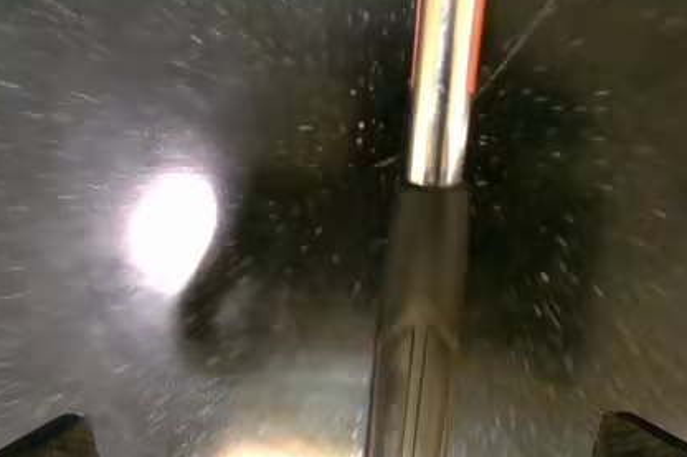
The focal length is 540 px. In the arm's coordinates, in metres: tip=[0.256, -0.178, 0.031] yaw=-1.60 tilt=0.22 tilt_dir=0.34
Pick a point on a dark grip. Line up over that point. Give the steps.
Dark grip: at (410, 352)
Where the gripper would land: (357, 362)
Gap right in the picture ≈ 0.011 m
Gap up in the picture ≈ 0.010 m
Picture right, in the arm's axes = (cos(yaw), sin(yaw)) = (cos(-1.60), sin(-1.60)) = (-0.029, -1.000)
Picture up, in the arm's axes = (-sin(yaw), cos(yaw)) = (1.000, -0.029)
Move = gap right × picture right + gap up × picture up = 0.011 × (-0.029, -1.000) + 0.010 × (1.000, -0.029) = (0.010, -0.011) m
New position = tip + move = (0.256, -0.178) + (0.010, -0.011) = (0.266, -0.189) m
Length of the move = √(0.010² + (-0.011)²) = 0.015 m
Lined up already (within 0.02 m)? 0.015 < 0.02, so yes
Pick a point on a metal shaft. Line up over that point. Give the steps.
Metal shaft: at (445, 70)
Where the gripper would land: (357, 362)
Gap right in the picture ≈ 0.014 m
Gap up in the picture ≈ 0.062 m
Picture right, in the arm's axes = (cos(yaw), sin(yaw)) = (cos(-1.60), sin(-1.60)) = (-0.029, -1.000)
Picture up, in the arm's axes = (-sin(yaw), cos(yaw)) = (1.000, -0.029)
Move = gap right × picture right + gap up × picture up = 0.014 × (-0.029, -1.000) + 0.062 × (1.000, -0.029) = (0.062, -0.016) m
New position = tip + move = (0.256, -0.178) + (0.062, -0.016) = (0.318, -0.194) m
Length of the move = √(0.062² + (-0.016)²) = 0.064 m
Lined up already (within 0.02 m)? 0.064 ≥ 0.02, so no
